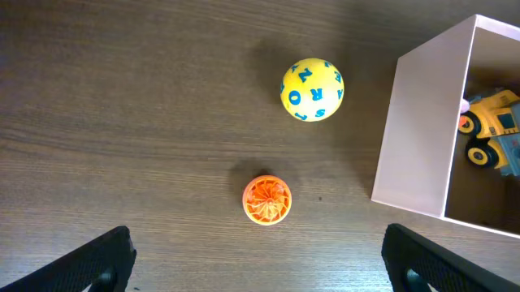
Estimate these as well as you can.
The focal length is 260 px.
will need to grip the yellow ball near x=311, y=92, how wide is it
Use inches. Approx. 2.4 in
Tell me the distance from the camera to the yellow ball near x=311, y=92. Use inches. Approx. 9.9 in
